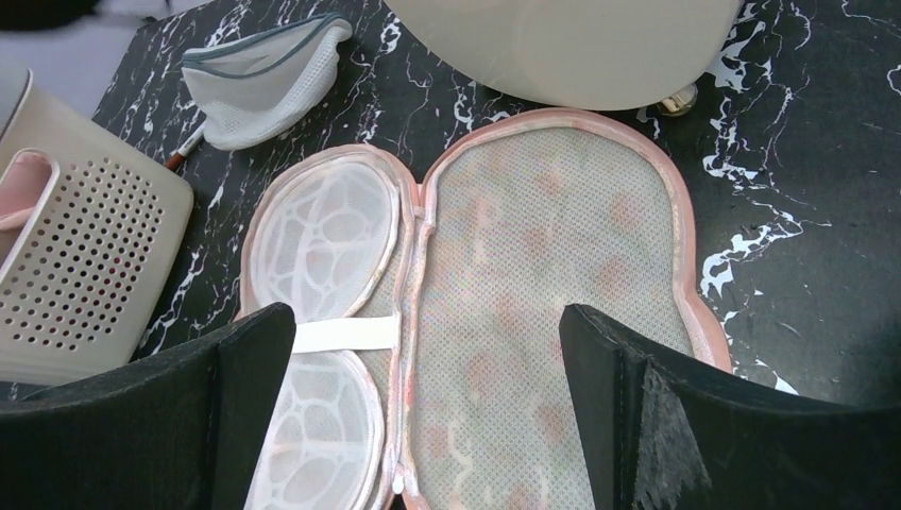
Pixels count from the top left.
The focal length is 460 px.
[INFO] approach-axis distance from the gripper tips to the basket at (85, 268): 17.2cm.
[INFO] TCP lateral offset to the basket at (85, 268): Left by 30.8cm.
